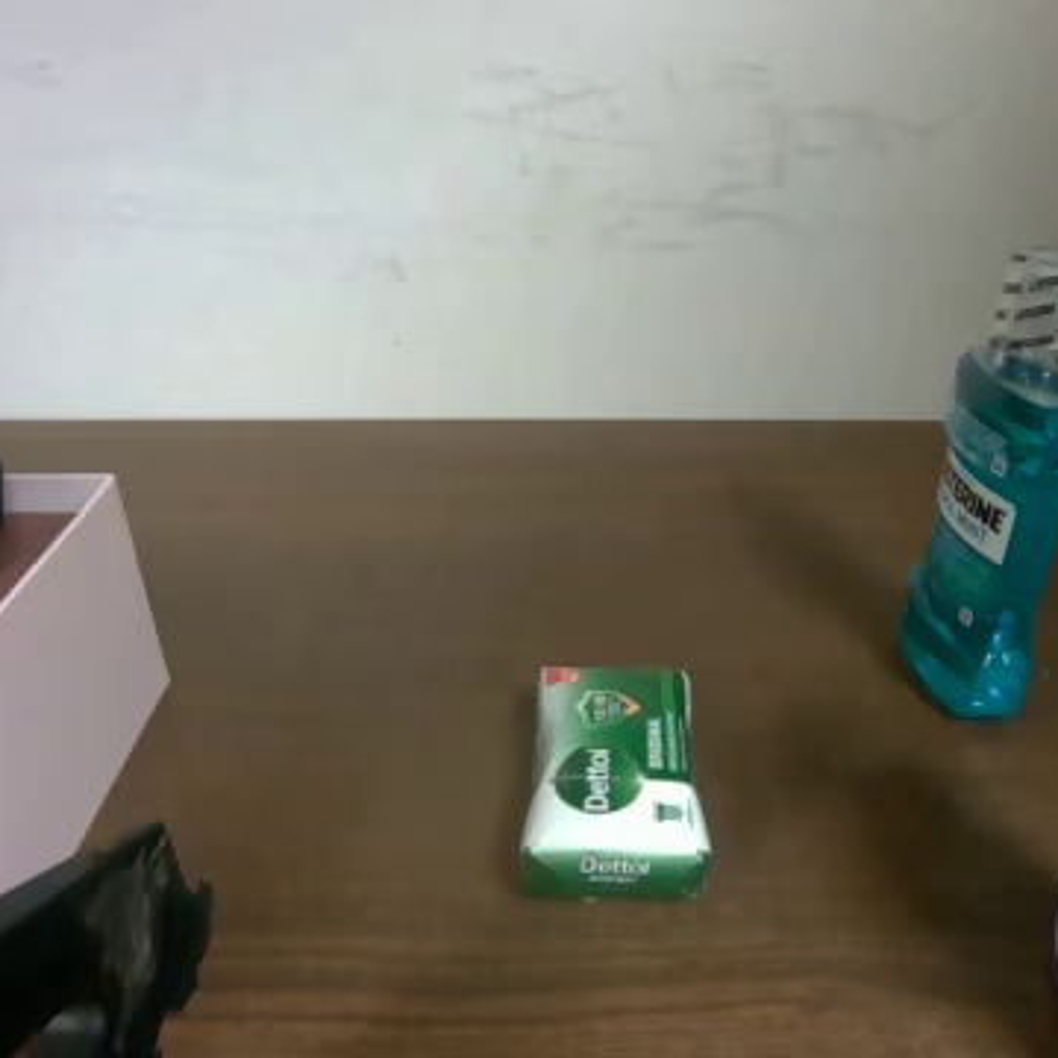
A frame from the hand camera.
Rotate the picture 270 degrees clockwise. Does the green soap packet seen at 612,847 end up below or above the teal mouthwash bottle seen at 1024,421?
A: above
B: below
B
With pixel x increasing to the right, is the image centre's x minus the teal mouthwash bottle seen at 1024,421's x-coordinate positive or negative?
A: positive
B: negative
B
Pushing a blind up over this picture from the bottom, which disappears first: the green soap packet seen at 612,847 or the teal mouthwash bottle seen at 1024,421?
A: the green soap packet
B: the teal mouthwash bottle
A
